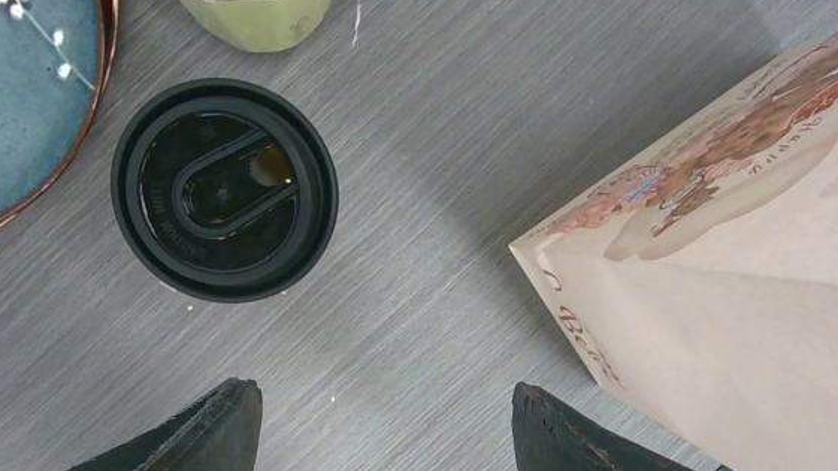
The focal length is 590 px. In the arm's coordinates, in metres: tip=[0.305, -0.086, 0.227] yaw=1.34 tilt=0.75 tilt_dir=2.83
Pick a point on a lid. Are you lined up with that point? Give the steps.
Lid: pixel (224, 189)
Where the gripper would land if it went straight down: (360, 305)
Gap right in the image ≈ -0.055 m
Gap up in the image ≈ 0.058 m
Image right, in the arm's axes = (cos(yaw), sin(yaw)) = (cos(1.34), sin(1.34)) = (0.229, 0.973)
Image up, in the arm's axes = (-sin(yaw), cos(yaw)) = (-0.973, 0.229)
Move = gap right · image right + gap up · image up = -0.055 · (0.229, 0.973) + 0.058 · (-0.973, 0.229) = (-0.069, -0.040) m
Goal = tip + move = (0.305, -0.086) + (-0.069, -0.040) = (0.236, -0.126) m
Distance to move = √((-0.069)² + (-0.040)²) = 0.080 m
Lined up (within 0.02 m)? 0.080 ≥ 0.02, so no
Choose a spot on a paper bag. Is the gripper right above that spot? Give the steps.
Paper bag: pixel (705, 278)
Where the gripper would land if it went straight down: (360, 305)
Gap right in the image ≈ 0.096 m
Gap up in the image ≈ 0.028 m
Image right, in the arm's axes = (cos(yaw), sin(yaw)) = (cos(1.34), sin(1.34)) = (0.229, 0.973)
Image up, in the arm's axes = (-sin(yaw), cos(yaw)) = (-0.973, 0.229)
Move = gap right · image right + gap up · image up = 0.096 · (0.229, 0.973) + 0.028 · (-0.973, 0.229) = (-0.005, 0.100) m
Goal = tip + move = (0.305, -0.086) + (-0.005, 0.100) = (0.300, 0.014) m
Distance to move = √((-0.005)² + 0.100²) = 0.100 m
Lined up (within 0.02 m)? 0.100 ≥ 0.02, so no
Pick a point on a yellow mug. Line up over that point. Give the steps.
Yellow mug: pixel (262, 3)
Where the gripper would land if it went straight down: (360, 305)
Gap right in the image ≈ -0.041 m
Gap up in the image ≈ 0.130 m
Image right, in the arm's axes = (cos(yaw), sin(yaw)) = (cos(1.34), sin(1.34)) = (0.229, 0.973)
Image up, in the arm's axes = (-sin(yaw), cos(yaw)) = (-0.973, 0.229)
Move = gap right · image right + gap up · image up = -0.041 · (0.229, 0.973) + 0.130 · (-0.973, 0.229) = (-0.136, -0.010) m
Goal = tip + move = (0.305, -0.086) + (-0.136, -0.010) = (0.169, -0.096) m
Distance to move = √((-0.136)² + (-0.010)²) = 0.136 m
Lined up to begin with (within 0.02 m)? 0.136 ≥ 0.02, so no
